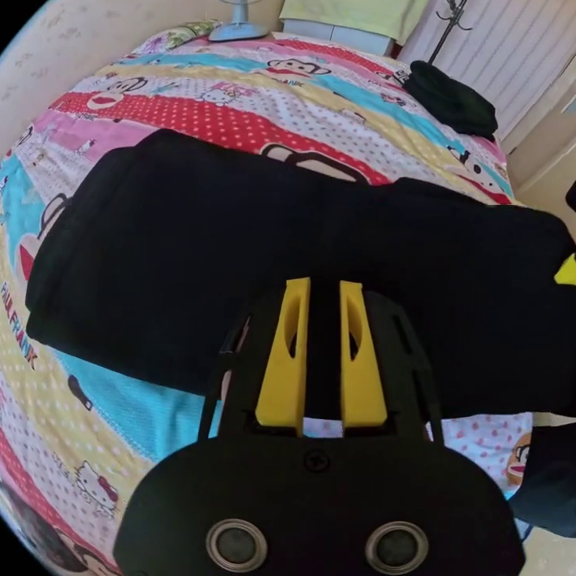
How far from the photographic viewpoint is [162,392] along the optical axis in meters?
0.175

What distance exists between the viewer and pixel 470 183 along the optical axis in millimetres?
321

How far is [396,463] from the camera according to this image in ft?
0.134

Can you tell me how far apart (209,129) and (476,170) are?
551 millimetres

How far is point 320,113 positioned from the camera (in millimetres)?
349

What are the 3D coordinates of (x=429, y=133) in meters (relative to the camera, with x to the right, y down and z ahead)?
(0.321, -0.374, 0.380)

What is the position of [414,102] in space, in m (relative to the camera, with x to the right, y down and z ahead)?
(0.344, -0.551, 0.442)

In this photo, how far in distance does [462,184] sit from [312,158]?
0.301 m

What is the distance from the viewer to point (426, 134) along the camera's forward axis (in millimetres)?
376

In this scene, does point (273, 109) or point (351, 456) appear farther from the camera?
point (273, 109)

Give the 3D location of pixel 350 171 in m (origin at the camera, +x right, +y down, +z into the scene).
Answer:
(0.087, -0.173, 0.293)

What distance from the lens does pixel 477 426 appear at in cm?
15.5

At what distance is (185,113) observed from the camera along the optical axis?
32.2cm

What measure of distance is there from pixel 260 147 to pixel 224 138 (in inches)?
2.52

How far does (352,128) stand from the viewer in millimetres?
340

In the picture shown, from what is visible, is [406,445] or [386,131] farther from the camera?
[386,131]

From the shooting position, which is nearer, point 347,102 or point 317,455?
point 317,455

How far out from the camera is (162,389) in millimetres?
177

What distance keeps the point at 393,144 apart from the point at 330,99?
0.188 m

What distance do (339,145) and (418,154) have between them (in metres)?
0.172

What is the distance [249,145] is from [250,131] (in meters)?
0.037
